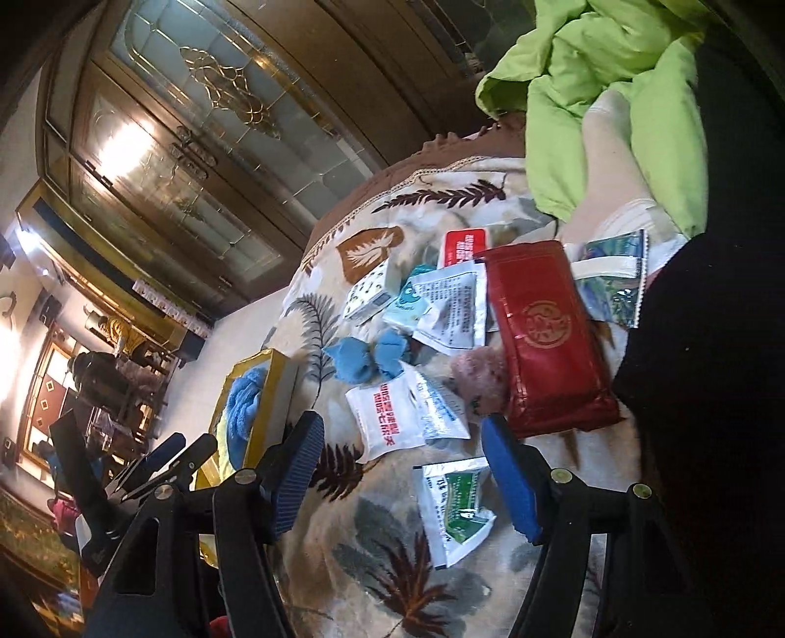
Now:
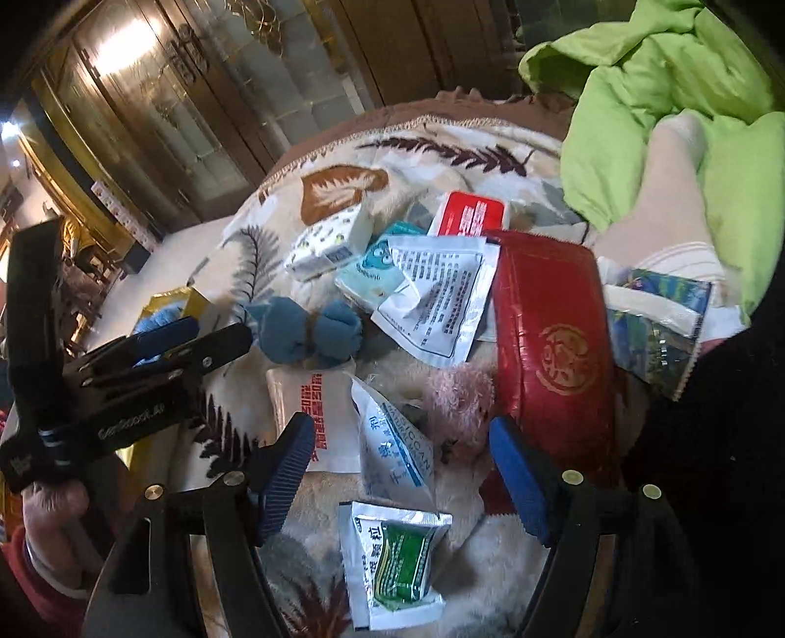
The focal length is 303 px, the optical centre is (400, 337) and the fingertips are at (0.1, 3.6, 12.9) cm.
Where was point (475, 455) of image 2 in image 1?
[499, 405]
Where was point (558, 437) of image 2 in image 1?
[551, 379]
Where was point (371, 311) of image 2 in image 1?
[412, 332]
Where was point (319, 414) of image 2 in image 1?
[390, 410]
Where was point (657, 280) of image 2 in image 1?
[603, 245]
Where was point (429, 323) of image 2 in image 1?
[450, 328]
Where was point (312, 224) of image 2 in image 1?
[356, 282]
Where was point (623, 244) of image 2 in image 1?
[581, 227]
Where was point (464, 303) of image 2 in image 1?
[471, 308]
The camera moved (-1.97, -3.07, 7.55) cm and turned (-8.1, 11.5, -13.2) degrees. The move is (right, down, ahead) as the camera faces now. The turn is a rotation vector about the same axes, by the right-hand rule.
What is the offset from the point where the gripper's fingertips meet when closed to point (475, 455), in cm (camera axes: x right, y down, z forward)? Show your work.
Match in image 1: (499, 405)
Lens distortion: small
Corrected for the turn = (499, 405) rotated by (8.1, -11.5, 13.2) degrees = (422, 372)
Parallax in y = 372 - 455 = -83 px
Pixels from centre = 372 - 337 = 35 px
Depth = (focal length * move down - pixels from centre * move ahead) / parallax = (303 * (-3.07) - 35 * 7.55) / (-83) = (-930.21 - 264.25) / (-83) = -1194.46 / (-83) = 14.4 cm
Right of the camera: about 3.8 cm
Down from the camera: about 6.0 cm
Offset = (right, down, depth) - fingertips = (3.8, 6.0, 14.4) - (0.1, 3.6, 12.9) = (3.7, 2.4, 1.5) cm
Would closing now pinch that exact spot? no
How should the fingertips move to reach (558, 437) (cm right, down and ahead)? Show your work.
Match in image 1: (551, 379)
Lens distortion: too large to triangulate
Estimated depth: about 12.7 cm
Right of the camera: about 7.7 cm
Down from the camera: about 4.9 cm
Offset = (right, down, depth) - fingertips = (7.7, 4.9, 12.7) - (0.1, 3.6, 12.9) = (7.6, 1.3, -0.2) cm
Would closing now pinch that exact spot? no
